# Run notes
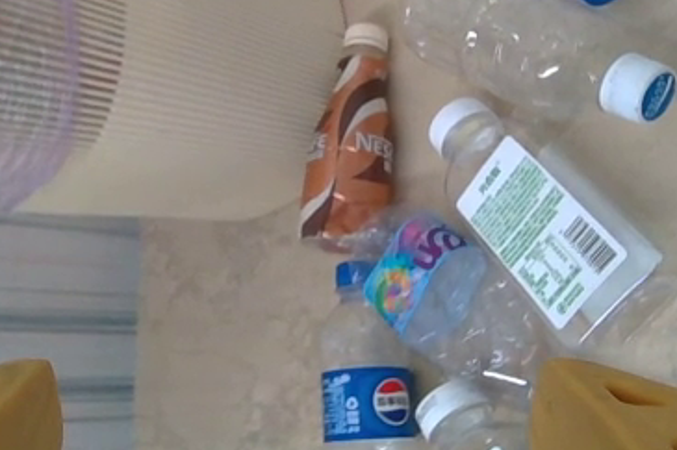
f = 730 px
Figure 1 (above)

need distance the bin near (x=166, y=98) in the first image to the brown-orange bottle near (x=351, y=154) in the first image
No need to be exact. 127 millimeters
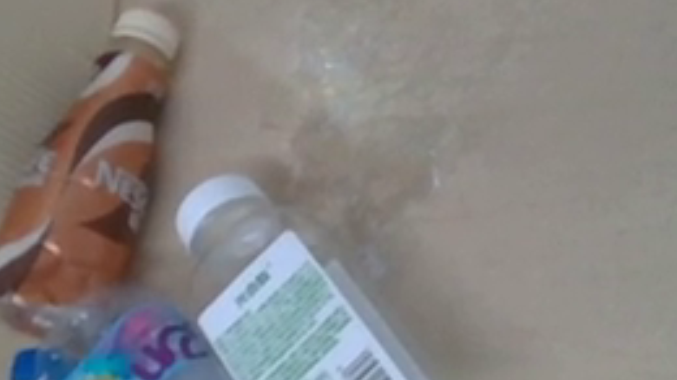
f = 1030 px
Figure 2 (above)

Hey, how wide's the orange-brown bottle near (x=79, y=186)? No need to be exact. 54 millimeters
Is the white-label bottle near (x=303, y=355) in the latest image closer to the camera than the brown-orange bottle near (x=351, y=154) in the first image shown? yes
